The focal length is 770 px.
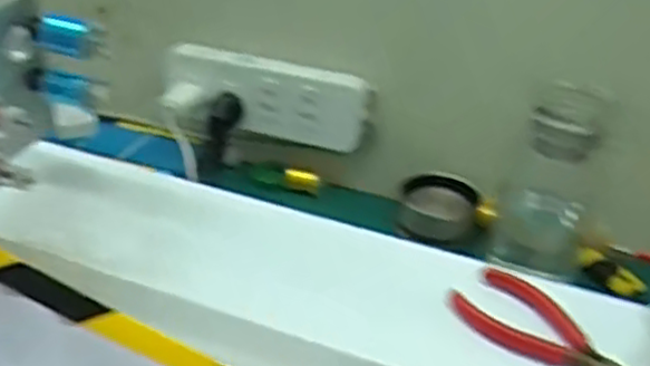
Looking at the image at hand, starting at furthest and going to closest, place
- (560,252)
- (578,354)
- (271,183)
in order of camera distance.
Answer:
(271,183)
(560,252)
(578,354)

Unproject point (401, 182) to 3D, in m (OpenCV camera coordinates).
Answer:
(0.075, 0.000, 0.758)

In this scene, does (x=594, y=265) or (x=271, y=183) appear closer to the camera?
(x=594, y=265)

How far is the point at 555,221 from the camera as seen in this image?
0.648 m

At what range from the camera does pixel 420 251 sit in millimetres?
490

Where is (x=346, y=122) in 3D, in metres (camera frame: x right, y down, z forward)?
(0.020, -0.059, 0.754)

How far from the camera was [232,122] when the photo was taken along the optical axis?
2.544 feet

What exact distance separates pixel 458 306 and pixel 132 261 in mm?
201

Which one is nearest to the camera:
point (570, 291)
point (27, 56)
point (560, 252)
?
point (570, 291)

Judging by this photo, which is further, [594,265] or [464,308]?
[594,265]

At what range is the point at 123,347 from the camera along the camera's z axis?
39.2 centimetres

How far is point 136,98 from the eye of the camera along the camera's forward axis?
0.835m

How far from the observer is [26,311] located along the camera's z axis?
1.361 feet

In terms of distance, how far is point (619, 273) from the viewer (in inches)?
26.81

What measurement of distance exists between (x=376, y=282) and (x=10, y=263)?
0.719ft

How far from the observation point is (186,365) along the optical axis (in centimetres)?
37.7

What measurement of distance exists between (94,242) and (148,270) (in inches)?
1.55

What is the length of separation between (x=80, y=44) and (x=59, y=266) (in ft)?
0.471

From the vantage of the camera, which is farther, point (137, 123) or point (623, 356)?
point (137, 123)

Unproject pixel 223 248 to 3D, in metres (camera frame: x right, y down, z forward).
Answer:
(-0.066, 0.042, 0.496)

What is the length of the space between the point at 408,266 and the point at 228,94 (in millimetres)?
347

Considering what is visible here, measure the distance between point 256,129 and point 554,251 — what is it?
308mm

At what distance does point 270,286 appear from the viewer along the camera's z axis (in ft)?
1.601
